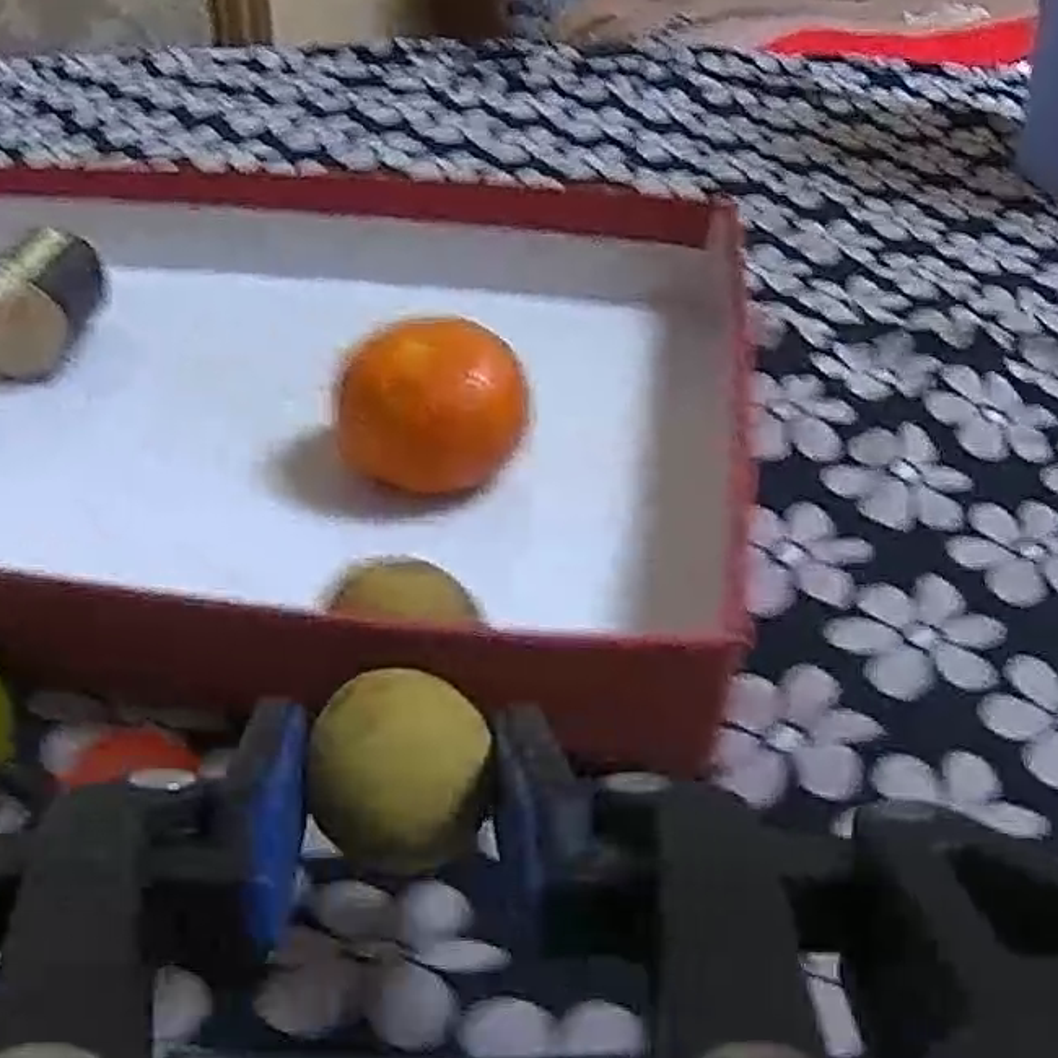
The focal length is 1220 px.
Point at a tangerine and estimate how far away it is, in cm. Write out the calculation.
Pixel: (430, 396)
Edge pixels: (334, 406), (528, 406)
Apparent size = 528 - 334 = 194 px
True size ≈ 4.3 cm
Depth = focal length · true size / apparent size = 1220 · 4.3 / 194 = 27.0 cm
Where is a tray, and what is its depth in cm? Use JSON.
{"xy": [140, 521], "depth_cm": 27.7}
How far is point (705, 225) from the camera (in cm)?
34.2
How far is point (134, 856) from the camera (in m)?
0.08
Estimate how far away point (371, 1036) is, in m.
0.16
